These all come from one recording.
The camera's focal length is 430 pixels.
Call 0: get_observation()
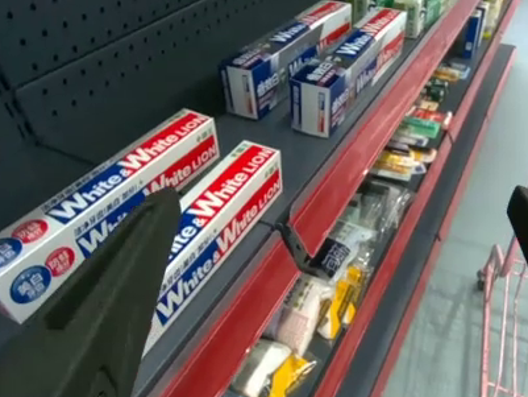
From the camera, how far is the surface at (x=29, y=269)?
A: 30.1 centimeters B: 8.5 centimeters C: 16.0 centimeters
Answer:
A
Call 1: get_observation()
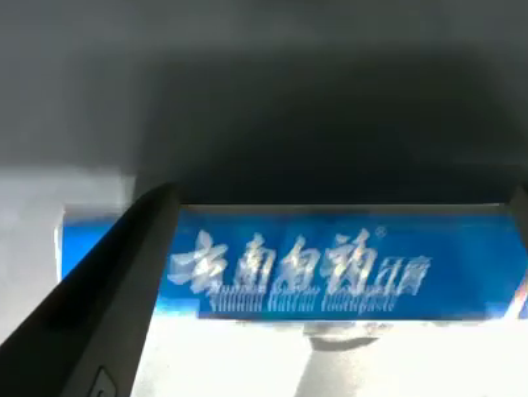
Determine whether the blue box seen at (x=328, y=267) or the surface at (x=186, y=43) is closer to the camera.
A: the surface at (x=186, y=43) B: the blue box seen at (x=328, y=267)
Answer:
B
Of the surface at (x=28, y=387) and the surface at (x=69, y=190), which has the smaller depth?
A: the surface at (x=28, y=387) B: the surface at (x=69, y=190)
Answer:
A
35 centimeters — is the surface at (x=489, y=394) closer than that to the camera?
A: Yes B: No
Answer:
A
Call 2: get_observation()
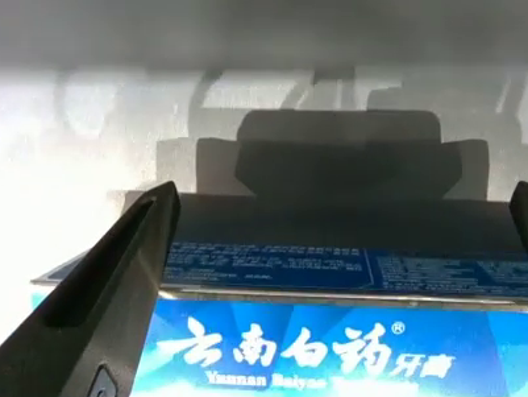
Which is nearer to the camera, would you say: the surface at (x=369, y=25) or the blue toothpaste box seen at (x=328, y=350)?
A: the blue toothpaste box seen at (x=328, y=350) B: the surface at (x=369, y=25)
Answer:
A
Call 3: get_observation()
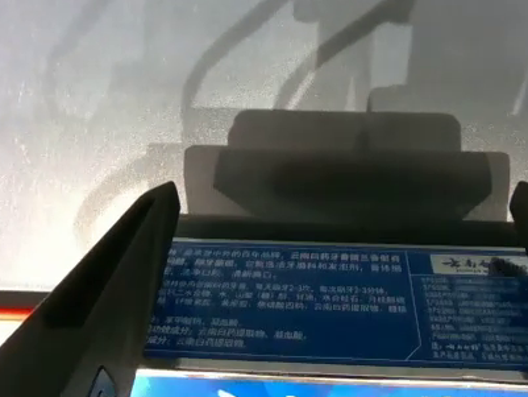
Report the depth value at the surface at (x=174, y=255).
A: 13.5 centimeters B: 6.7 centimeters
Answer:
A
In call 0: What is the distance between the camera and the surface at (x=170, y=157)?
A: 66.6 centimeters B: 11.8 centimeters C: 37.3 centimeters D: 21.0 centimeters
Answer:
C
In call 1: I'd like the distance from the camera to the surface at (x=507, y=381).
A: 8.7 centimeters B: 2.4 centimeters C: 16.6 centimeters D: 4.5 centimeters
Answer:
C
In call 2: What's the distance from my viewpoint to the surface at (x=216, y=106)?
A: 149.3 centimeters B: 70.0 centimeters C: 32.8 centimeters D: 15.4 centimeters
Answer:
D
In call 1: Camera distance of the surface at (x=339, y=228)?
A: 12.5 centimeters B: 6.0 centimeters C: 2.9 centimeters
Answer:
A
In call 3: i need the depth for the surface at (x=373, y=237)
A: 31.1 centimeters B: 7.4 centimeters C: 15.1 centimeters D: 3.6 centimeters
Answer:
C
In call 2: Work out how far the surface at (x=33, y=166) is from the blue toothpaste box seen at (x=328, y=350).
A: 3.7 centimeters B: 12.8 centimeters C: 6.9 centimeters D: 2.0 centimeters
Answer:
B
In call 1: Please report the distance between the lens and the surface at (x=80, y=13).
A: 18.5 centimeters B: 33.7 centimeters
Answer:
A
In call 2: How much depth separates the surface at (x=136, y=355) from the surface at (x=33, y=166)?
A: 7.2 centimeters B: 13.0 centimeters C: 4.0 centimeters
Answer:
A
